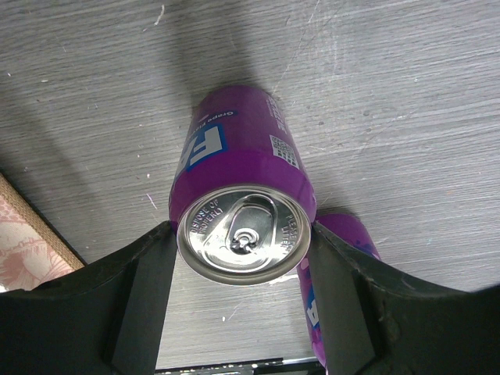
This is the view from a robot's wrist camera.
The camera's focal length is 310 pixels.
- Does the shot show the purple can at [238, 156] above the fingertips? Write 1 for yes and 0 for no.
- 1
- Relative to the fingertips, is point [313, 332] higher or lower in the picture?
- lower
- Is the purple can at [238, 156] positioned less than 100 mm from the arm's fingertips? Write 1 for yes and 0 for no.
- 1
